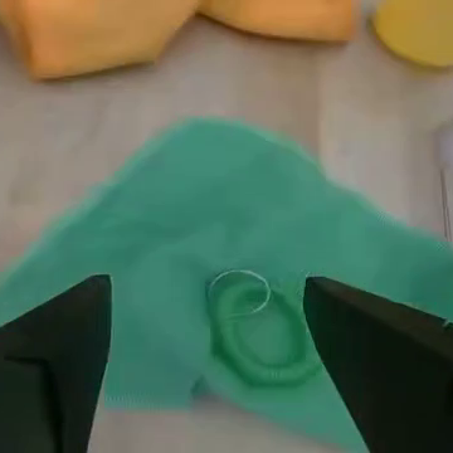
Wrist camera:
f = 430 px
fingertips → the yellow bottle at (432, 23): 24.5 cm
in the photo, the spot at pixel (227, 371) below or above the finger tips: Below
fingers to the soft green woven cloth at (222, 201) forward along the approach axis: 10.0 cm
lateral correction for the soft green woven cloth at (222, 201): Right
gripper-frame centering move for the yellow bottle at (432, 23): Right 14.7 cm, up 8.1 cm
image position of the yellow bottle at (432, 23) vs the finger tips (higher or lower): Higher
